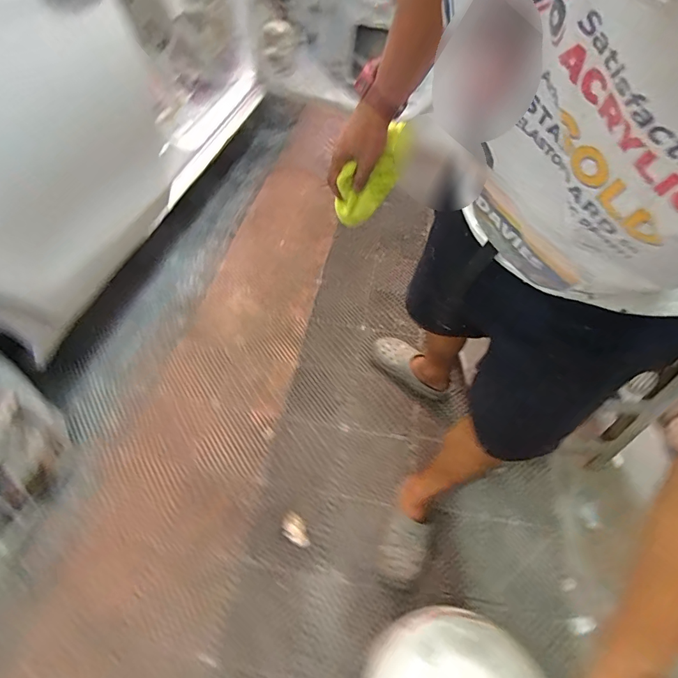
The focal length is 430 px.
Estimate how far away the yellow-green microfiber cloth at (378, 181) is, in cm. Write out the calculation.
Opposite edges: (407, 124), (337, 218)
Physical size ~ 19.4 cm
Size in pixels = sqrt((407 - 337)**2 + (218 - 124)**2) = 117 px
Distance = focal length * physical size / size in pixels = 430 * 19.4 / 117 = 71.3 cm
